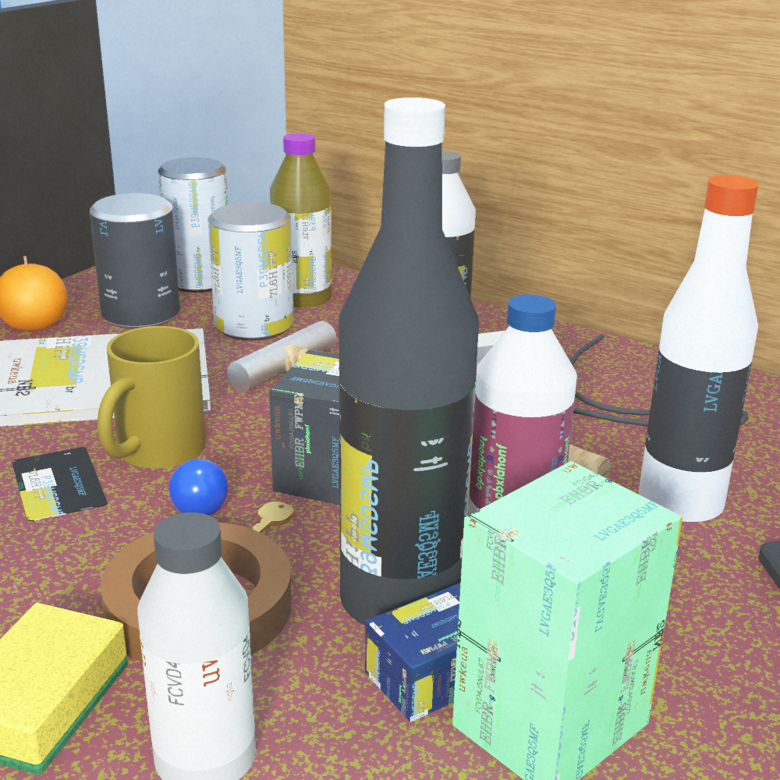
<question>If I'm looking through this camera, how far away is the spot at pixel (641, 760)?</question>
<answer>22.3in.</answer>
<question>Depth-wise, the can @ (251, 270) or the bottle @ (405, 386): which comes first?</question>
<answer>The bottle.</answer>
<question>What's the depth to the spot at pixel (167, 192)?</question>
<answer>41.9in.</answer>
<question>From where this photo was taken, how far away is the spot at pixel (242, 317)?</question>
<answer>39.2in.</answer>
<question>Can you see whether the spot at pixel (671, 431) or the spot at pixel (284, 225) is farther from the camera?</question>
<answer>The spot at pixel (284, 225).</answer>
<question>I'm trying to figure out if the spot at pixel (266, 292) or the spot at pixel (385, 472) is closer to the camera. Which?</question>
<answer>The spot at pixel (385, 472).</answer>
<question>how far away is the bottle @ (405, 386) from the can @ (251, 270)</question>
<answer>17.0in.</answer>
